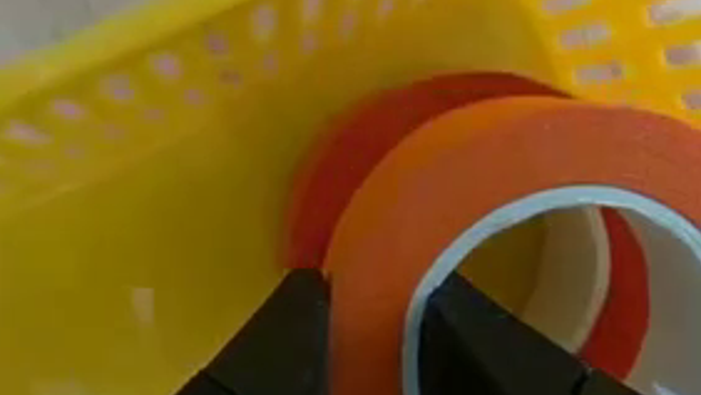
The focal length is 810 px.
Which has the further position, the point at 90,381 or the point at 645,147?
the point at 90,381

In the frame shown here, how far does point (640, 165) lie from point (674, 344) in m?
0.029

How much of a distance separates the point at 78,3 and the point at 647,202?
102mm

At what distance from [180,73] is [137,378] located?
0.060 meters

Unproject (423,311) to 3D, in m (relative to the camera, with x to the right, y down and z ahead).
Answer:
(0.009, 0.014, 0.098)

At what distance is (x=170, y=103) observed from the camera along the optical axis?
136mm

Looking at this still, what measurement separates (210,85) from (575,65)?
0.064 metres

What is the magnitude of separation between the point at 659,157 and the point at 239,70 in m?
0.068

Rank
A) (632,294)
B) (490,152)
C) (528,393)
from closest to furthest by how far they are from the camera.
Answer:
(528,393)
(490,152)
(632,294)

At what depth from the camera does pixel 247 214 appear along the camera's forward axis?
5.80 inches

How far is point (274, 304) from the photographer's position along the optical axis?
0.094 m

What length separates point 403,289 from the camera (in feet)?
0.320

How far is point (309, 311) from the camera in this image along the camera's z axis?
91 mm

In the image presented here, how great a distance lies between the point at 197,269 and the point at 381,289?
0.059m

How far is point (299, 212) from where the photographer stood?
0.140 meters

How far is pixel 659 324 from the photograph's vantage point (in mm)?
115

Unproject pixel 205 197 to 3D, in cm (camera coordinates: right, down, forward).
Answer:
(-2.6, 0.0, 14.6)

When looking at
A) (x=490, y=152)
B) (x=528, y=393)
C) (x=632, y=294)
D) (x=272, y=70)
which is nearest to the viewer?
(x=528, y=393)

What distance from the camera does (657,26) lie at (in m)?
0.119

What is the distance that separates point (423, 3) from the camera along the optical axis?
0.144 meters

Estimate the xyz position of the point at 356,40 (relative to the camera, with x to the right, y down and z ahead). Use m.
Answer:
(0.001, -0.028, 0.145)

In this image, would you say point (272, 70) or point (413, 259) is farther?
point (272, 70)

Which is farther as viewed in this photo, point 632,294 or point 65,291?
point 65,291
